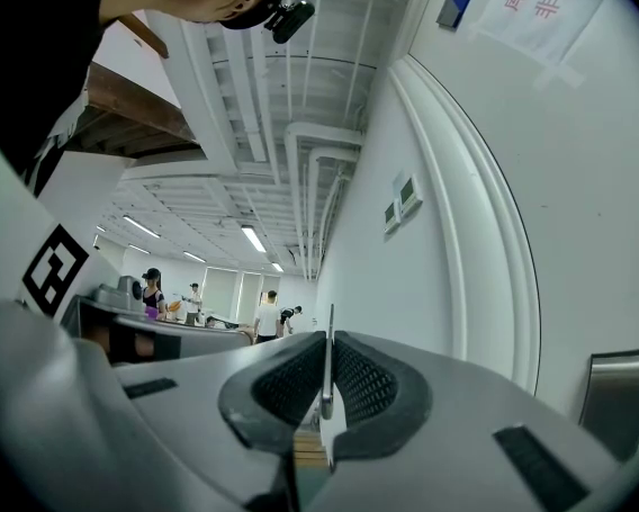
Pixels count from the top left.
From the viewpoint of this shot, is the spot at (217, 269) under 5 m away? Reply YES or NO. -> YES.
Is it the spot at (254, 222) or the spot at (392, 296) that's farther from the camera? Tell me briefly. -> The spot at (254, 222) is the farther one.
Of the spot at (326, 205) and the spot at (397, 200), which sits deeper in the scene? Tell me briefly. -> Looks like the spot at (326, 205).
